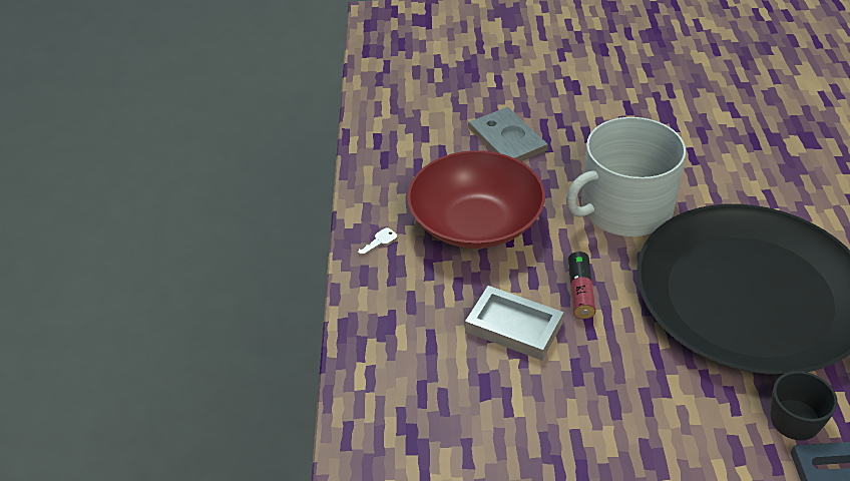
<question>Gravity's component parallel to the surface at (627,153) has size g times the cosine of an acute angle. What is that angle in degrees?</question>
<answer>0°.</answer>
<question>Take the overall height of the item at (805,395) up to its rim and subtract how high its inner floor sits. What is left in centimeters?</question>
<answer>3.2 centimeters.</answer>
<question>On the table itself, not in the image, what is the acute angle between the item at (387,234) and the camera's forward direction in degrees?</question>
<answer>52°.</answer>
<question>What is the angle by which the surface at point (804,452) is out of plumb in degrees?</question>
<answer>90°.</answer>
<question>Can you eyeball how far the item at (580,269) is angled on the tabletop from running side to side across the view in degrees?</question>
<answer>88°.</answer>
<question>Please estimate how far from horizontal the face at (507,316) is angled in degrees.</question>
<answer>0°.</answer>
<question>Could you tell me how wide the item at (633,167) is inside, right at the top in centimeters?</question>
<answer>9.4 centimeters.</answer>
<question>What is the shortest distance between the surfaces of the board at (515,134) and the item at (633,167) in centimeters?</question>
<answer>7.3 centimeters.</answer>
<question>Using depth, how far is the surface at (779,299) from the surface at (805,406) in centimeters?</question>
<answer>12.4 centimeters.</answer>
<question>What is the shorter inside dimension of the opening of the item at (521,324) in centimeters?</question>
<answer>3.4 centimeters.</answer>
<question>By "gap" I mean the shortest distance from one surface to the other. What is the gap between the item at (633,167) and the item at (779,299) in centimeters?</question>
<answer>0.8 centimeters.</answer>
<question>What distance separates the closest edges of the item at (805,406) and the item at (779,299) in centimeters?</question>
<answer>1.0 centimeters.</answer>
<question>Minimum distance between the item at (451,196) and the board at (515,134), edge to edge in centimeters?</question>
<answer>3.3 centimeters.</answer>
